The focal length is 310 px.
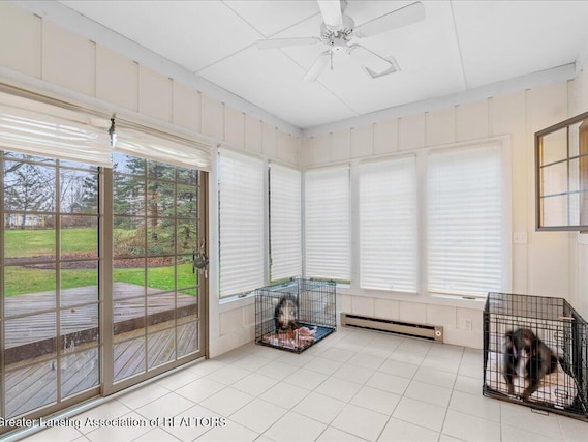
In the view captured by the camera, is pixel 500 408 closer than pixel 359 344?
Yes

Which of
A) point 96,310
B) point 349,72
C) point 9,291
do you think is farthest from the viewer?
point 349,72

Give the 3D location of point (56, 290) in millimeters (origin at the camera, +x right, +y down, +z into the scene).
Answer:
(-1650, 481, 2148)

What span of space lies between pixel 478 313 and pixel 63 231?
3915mm

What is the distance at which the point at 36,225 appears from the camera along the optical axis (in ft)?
6.80

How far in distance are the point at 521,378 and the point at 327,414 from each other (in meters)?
1.52

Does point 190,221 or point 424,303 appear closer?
point 190,221

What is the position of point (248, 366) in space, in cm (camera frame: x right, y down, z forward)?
(-44, 140, 297)

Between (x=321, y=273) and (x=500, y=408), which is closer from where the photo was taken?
(x=500, y=408)

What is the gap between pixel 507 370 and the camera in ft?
7.98

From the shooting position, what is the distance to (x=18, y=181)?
2.00 metres

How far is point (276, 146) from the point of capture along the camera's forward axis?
418cm

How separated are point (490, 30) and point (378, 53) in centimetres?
84

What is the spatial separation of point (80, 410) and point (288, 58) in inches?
126

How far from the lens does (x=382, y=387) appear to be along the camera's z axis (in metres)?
2.56

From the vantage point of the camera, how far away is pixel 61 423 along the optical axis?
206 centimetres

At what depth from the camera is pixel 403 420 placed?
2113 millimetres

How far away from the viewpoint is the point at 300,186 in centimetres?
464

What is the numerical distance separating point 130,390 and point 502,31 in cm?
408

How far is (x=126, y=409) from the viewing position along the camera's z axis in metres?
2.24

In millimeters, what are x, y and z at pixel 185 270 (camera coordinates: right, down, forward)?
(-1058, 484, 3024)

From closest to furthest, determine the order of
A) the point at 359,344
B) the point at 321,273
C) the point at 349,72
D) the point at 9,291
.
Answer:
the point at 9,291, the point at 349,72, the point at 359,344, the point at 321,273

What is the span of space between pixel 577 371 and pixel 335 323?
248cm
